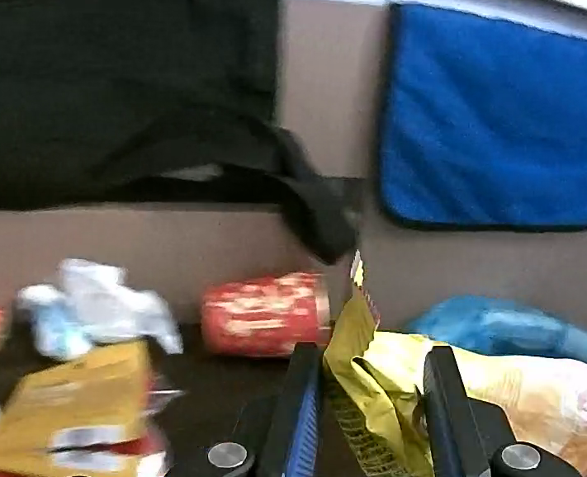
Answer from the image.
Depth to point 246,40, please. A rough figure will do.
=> Roughly 0.31 m from the viewpoint.
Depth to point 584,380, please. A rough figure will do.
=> Roughly 0.13 m from the viewpoint.
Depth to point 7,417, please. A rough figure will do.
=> Roughly 0.26 m from the viewpoint.
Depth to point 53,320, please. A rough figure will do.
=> Roughly 0.34 m from the viewpoint.
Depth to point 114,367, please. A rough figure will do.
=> Roughly 0.32 m from the viewpoint.
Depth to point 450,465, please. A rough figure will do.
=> Roughly 0.07 m from the viewpoint.
